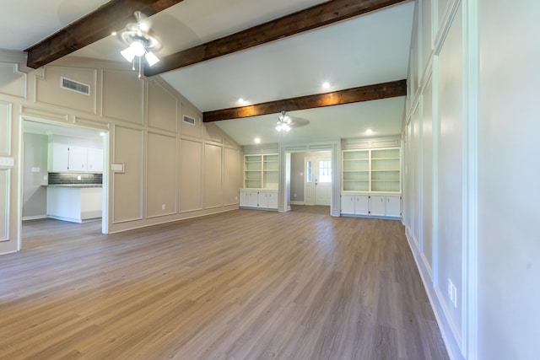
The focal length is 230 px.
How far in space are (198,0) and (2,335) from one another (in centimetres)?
410

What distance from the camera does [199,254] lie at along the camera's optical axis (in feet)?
12.1

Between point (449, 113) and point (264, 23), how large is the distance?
3.23 metres

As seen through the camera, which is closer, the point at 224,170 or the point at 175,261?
the point at 175,261

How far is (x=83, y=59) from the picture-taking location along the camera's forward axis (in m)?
4.50

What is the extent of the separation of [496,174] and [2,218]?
5.79 m

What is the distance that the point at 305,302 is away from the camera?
7.43 ft

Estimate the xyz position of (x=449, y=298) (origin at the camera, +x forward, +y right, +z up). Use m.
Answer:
(1.67, 1.28, -0.85)

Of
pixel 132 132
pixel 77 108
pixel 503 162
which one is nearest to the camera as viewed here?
pixel 503 162

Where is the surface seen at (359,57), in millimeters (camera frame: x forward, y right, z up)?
(4457, 1706, 2323)

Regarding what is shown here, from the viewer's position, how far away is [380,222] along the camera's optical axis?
6.52 metres

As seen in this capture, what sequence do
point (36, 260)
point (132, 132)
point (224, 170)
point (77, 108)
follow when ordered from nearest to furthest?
point (36, 260) → point (77, 108) → point (132, 132) → point (224, 170)

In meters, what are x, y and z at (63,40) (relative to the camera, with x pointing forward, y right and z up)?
(3.28, -2.88, 1.94)

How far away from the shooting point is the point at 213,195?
7.91 meters

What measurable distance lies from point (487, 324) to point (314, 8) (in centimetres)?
383

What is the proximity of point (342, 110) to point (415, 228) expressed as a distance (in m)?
3.70

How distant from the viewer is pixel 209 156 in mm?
7758

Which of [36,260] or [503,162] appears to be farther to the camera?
[36,260]

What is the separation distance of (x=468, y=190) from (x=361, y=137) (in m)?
6.84

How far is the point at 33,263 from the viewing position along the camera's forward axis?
10.6ft

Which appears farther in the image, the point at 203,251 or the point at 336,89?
the point at 336,89

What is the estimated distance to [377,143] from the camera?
748cm

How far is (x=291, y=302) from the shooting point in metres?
2.27
